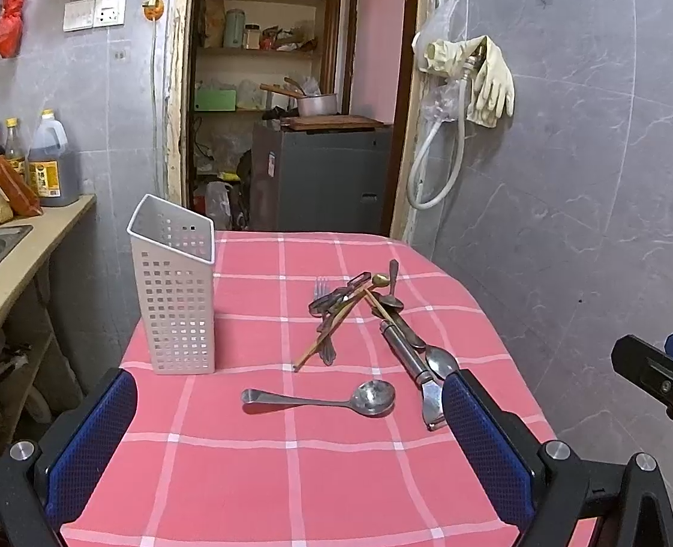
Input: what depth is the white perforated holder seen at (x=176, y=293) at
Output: Looks like 31.8 cm.
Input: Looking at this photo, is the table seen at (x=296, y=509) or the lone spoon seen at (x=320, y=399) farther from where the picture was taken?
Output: The lone spoon is further.
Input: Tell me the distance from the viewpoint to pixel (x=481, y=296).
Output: 103.0 cm, roughly.
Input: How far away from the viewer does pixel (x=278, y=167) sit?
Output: It's 136.0 cm away.
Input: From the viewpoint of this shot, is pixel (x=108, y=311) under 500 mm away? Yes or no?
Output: no
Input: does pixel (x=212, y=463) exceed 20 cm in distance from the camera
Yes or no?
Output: yes
